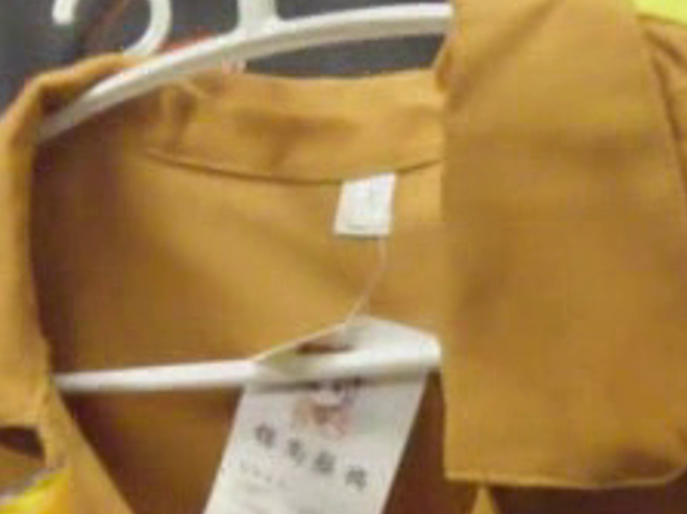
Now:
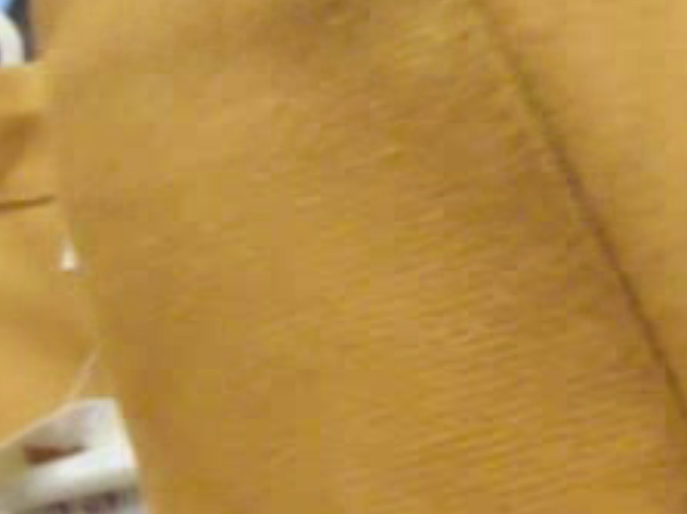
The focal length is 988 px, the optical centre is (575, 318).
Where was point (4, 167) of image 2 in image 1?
[284, 152]
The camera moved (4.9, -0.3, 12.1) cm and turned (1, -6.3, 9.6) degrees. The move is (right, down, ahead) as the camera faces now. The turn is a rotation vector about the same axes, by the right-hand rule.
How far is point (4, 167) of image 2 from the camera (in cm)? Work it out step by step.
In image 1: (284, 152)
Lens distortion: too large to triangulate
Depth ≈ 16.7 cm
